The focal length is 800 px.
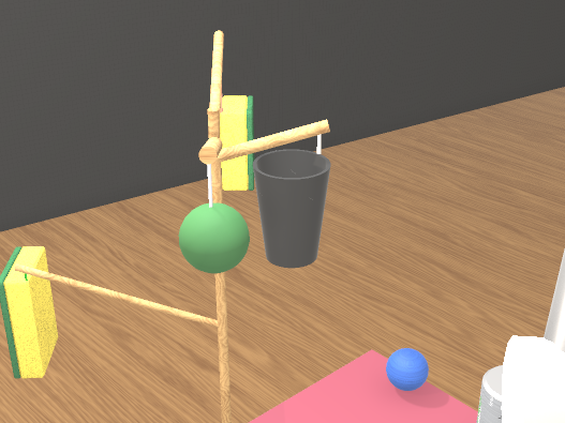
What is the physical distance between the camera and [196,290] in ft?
8.74

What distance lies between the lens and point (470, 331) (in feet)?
8.03

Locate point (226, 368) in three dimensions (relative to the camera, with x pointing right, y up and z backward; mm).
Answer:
(-56, -157, -800)

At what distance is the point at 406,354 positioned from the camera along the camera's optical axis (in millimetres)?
1058

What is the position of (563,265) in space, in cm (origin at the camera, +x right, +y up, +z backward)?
(13.7, -2.6, -38.9)

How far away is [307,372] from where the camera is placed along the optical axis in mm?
2270

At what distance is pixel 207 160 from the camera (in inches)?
23.86

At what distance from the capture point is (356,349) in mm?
2365

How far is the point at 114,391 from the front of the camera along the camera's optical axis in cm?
219.7

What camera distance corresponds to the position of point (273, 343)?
239.6 centimetres

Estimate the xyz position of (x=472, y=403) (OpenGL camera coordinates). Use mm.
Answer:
(510, -516, -2145)

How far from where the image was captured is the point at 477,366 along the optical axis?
228.9 centimetres
